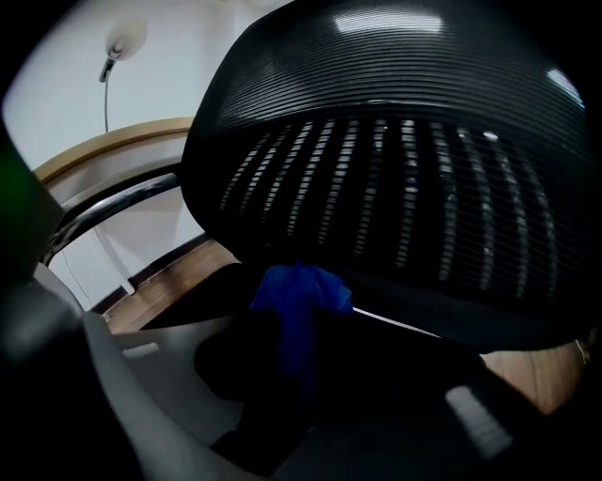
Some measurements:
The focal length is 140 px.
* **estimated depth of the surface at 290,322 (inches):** 3.5
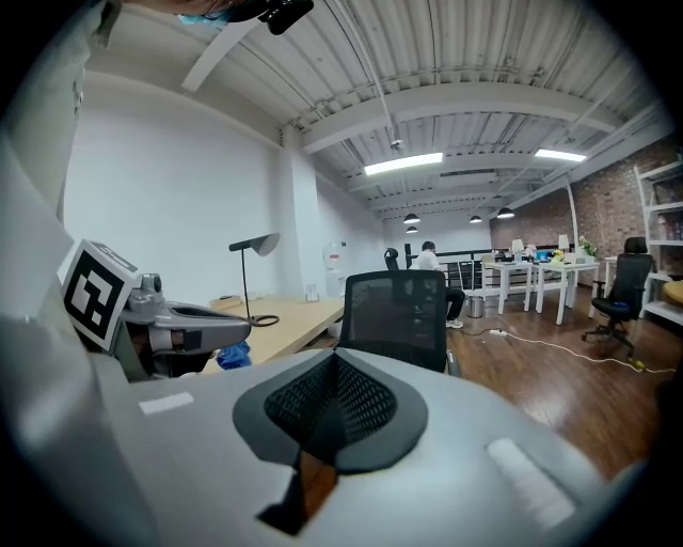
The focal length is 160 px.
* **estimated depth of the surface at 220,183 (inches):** 47.2
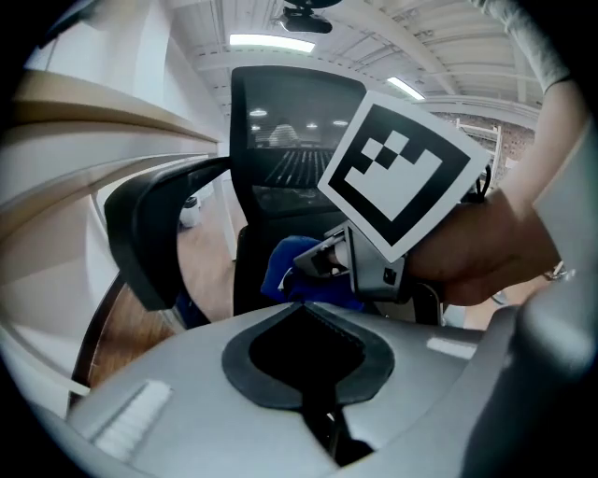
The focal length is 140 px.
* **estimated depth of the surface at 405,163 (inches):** 2.4
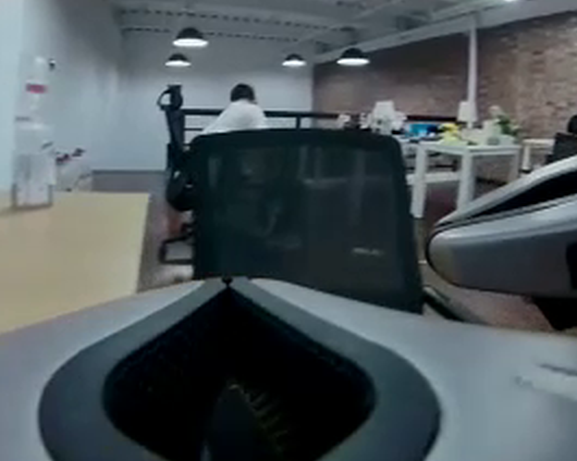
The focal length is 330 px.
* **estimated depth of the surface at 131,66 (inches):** 159.9
